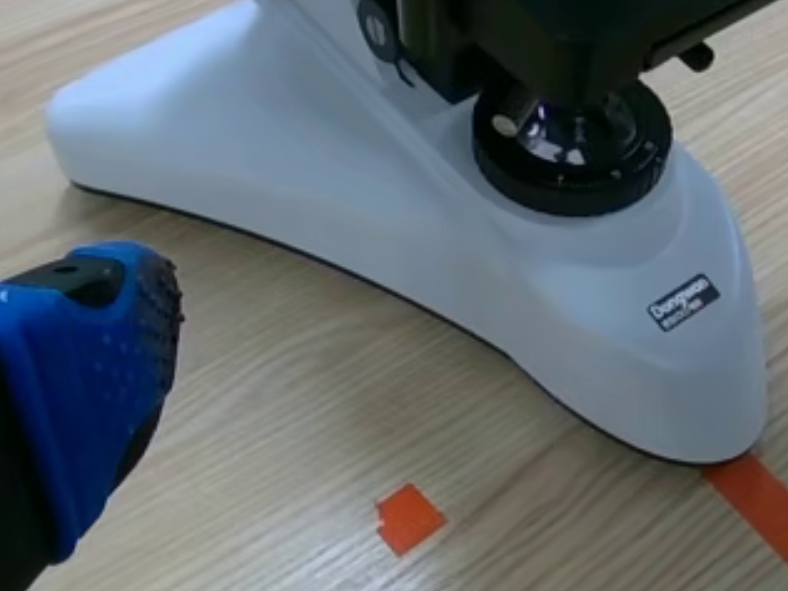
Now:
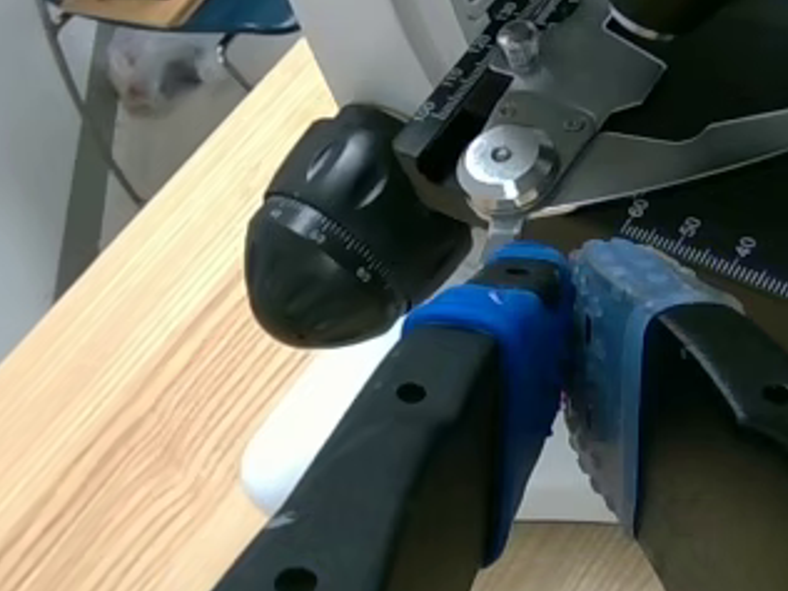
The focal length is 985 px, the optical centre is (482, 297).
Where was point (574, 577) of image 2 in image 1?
[276, 294]
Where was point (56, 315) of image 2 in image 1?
out of view
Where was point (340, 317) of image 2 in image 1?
out of view
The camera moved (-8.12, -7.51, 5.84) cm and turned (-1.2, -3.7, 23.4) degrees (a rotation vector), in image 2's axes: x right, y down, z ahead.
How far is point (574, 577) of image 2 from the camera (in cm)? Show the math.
Match in image 1: (276, 294)
Lens distortion: small
Corrected for the turn = (276, 294) rotated by (1.2, 3.7, -23.4) degrees = (351, 342)
Parallax in y = 342 - 577 = -235 px
Pixels from centre = 342 - 297 = 45 px
Depth = (focal length * move down - pixels from centre * move ahead) / parallax = (985 * (-7.51) - 45 * 5.84) / (-235) = (-7397.35 - 262.8) / (-235) = -7660.15 / (-235) = 32.6 cm
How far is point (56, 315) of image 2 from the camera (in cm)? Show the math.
Match in image 1: out of view, so can't triangulate
Depth by eye: about 46.4 cm
